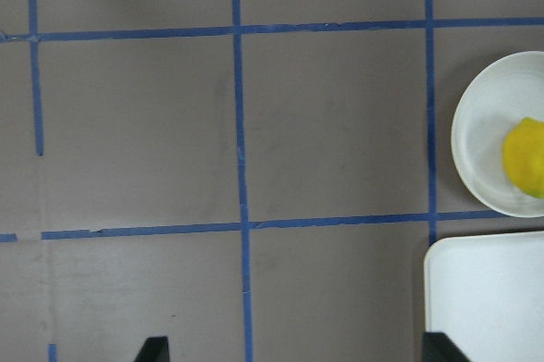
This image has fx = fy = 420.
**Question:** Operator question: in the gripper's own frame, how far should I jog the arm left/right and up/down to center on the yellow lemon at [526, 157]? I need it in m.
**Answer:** 0.290m to the right and 0.064m up

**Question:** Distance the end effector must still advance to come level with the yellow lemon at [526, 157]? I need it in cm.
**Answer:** 32.5cm

